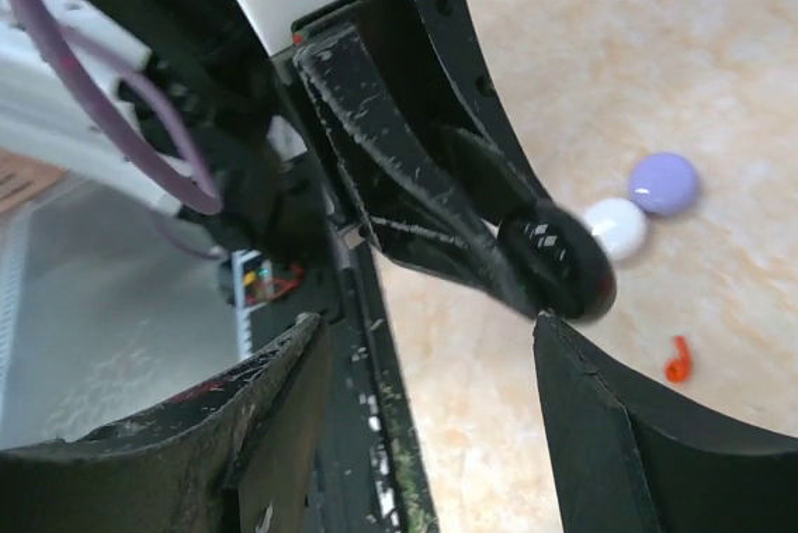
Along the approach direction, how far must the gripper still advance to reach the purple disc at (663,183)?

~21.5cm

Where is the white disc at (616,221) left-right relative to the gripper fingers, and how far?

Right by 12.7cm

left or right of the gripper, the purple disc at (663,183)?

Right

What depth does the camera see the white disc at (616,221) at?

~40.4cm

